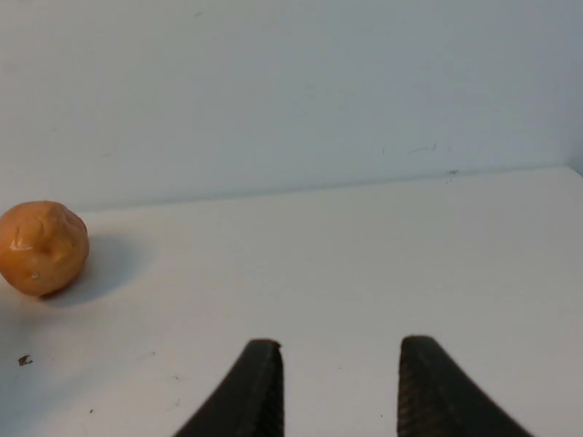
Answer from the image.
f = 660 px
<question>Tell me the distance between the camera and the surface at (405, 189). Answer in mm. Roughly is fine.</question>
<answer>589</answer>
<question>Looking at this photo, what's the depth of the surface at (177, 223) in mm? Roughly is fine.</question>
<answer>566</answer>
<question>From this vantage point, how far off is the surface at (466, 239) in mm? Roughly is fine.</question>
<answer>505</answer>
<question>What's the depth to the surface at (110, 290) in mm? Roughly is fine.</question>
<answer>484</answer>
